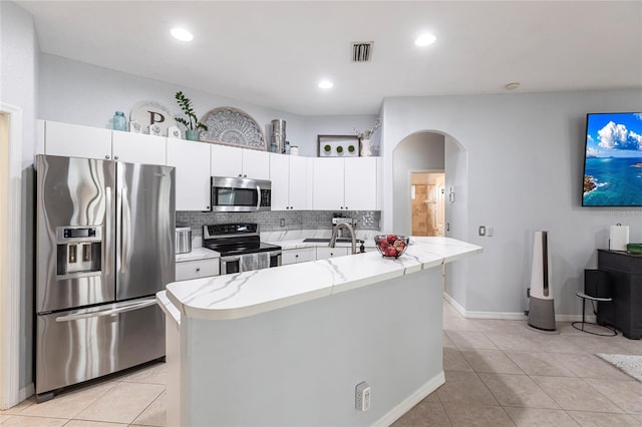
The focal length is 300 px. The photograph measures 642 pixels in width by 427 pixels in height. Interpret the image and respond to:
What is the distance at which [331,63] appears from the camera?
9.74ft

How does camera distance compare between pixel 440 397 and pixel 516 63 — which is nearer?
pixel 440 397

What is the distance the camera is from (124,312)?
2475 mm

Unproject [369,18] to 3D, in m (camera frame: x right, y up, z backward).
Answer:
(0.36, 1.45, -2.25)

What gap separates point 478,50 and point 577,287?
3.11 metres

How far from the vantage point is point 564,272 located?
374 cm

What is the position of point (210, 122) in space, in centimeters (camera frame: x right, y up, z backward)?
(-139, 114, -380)

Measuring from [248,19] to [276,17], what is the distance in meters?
0.22

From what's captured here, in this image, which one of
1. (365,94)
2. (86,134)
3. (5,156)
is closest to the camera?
(5,156)

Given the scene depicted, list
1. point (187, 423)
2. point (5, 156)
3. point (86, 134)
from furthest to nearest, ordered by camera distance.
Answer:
point (86, 134) > point (5, 156) > point (187, 423)

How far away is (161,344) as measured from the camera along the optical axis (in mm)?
2689

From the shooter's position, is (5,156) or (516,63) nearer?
(5,156)

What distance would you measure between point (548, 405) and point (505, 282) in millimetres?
1898

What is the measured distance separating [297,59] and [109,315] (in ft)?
9.03

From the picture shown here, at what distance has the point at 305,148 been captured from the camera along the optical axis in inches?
186

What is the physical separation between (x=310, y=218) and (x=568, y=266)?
11.2ft

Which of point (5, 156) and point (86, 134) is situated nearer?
point (5, 156)

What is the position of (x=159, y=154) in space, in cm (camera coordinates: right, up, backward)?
(-162, 59, -305)

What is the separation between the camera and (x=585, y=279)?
3629 mm

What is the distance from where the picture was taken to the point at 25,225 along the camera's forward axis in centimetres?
218

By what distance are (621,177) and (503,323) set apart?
218 centimetres

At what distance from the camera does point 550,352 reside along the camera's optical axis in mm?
2936

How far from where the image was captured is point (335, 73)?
3.20 meters
